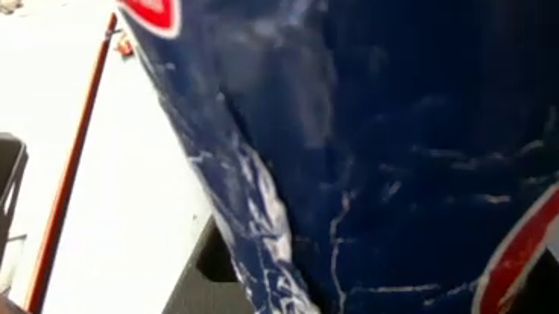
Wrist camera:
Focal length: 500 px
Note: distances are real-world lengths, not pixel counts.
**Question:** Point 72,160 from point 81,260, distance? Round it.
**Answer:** 10 cm.

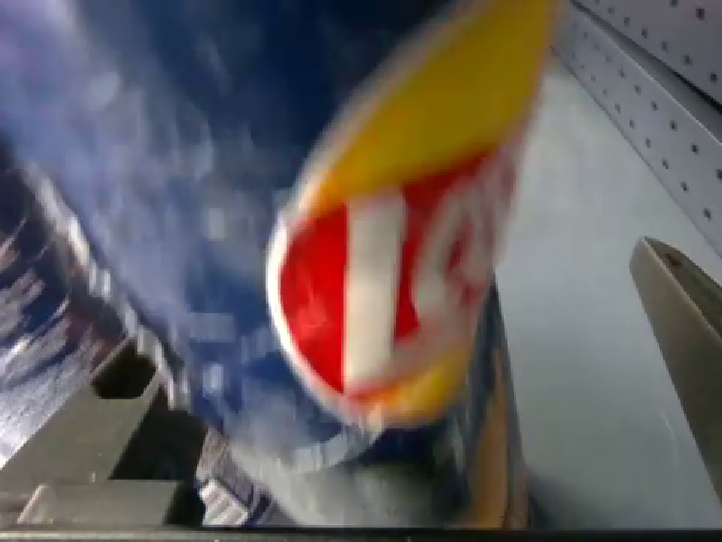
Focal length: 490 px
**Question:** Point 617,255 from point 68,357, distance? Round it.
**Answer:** 26 cm.

